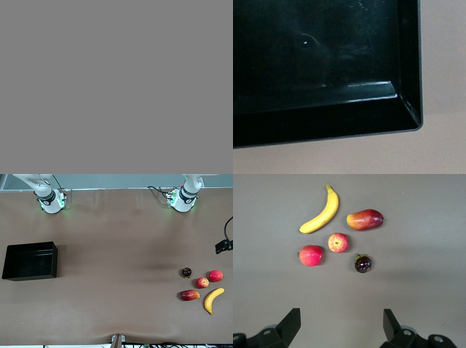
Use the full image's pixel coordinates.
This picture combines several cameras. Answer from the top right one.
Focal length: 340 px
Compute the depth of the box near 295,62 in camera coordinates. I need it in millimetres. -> 554
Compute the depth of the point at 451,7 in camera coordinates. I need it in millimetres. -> 536
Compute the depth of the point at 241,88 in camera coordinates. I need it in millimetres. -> 565
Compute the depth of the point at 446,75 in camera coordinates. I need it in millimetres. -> 577
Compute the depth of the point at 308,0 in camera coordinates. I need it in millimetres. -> 517
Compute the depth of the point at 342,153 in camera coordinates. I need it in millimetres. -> 621
